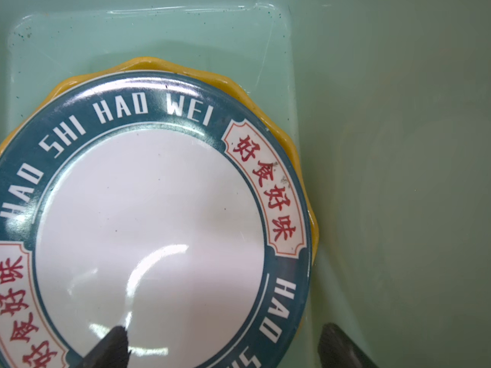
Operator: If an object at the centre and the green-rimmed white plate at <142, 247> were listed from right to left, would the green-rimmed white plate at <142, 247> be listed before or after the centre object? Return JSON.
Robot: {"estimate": "after"}
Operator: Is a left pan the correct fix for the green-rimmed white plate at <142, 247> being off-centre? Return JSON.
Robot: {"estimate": "yes"}
